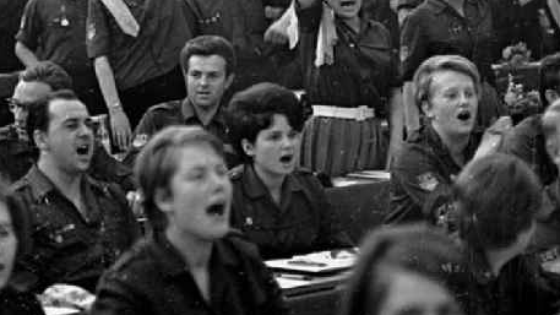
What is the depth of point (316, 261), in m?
6.57
